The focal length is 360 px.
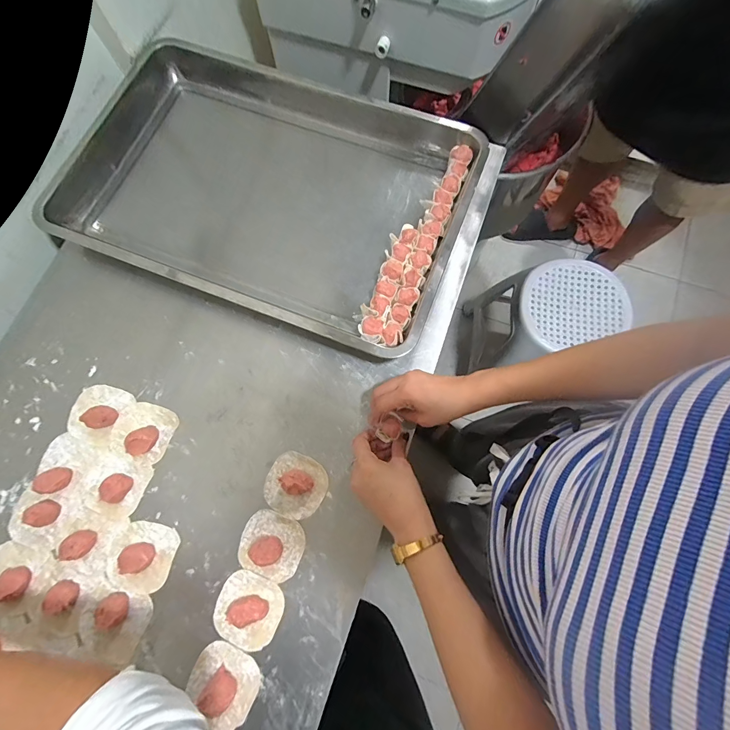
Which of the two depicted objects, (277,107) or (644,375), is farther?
(277,107)

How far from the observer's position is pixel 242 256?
55.4cm

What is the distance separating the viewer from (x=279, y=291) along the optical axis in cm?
54.1

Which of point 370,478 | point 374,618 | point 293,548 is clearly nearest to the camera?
point 370,478

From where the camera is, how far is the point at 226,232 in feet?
1.91

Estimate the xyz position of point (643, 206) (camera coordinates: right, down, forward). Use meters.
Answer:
(0.839, -0.477, 1.081)

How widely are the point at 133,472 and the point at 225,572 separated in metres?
0.18

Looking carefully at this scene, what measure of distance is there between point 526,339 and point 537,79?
0.52m

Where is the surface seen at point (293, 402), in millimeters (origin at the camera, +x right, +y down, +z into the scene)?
(-99, 52, 496)

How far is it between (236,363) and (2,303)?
1.207ft

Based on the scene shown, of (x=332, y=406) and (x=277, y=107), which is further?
(x=277, y=107)

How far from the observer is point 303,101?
0.60 m

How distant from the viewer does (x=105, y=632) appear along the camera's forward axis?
42.5 cm

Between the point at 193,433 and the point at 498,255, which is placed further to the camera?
the point at 498,255

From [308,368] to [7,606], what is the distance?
45.7cm

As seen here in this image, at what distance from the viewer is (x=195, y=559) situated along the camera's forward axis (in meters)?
0.45

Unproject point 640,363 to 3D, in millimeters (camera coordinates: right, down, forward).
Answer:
(250, -1, 327)

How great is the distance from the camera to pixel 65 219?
542mm

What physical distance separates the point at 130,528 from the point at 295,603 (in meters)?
0.23

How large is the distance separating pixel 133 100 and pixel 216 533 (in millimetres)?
700

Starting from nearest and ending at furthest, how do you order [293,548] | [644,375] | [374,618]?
[644,375] < [293,548] < [374,618]

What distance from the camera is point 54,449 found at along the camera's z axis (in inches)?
18.98

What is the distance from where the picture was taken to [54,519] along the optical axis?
45.3cm
